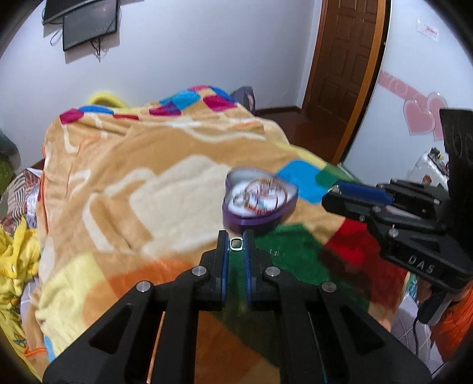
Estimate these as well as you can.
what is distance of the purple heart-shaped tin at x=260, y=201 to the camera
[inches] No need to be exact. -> about 9 inches
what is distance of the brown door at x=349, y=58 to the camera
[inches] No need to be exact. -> about 46 inches
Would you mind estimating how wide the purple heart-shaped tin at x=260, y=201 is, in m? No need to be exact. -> about 0.09 meters
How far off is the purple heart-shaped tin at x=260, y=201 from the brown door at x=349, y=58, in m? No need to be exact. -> about 1.94 meters
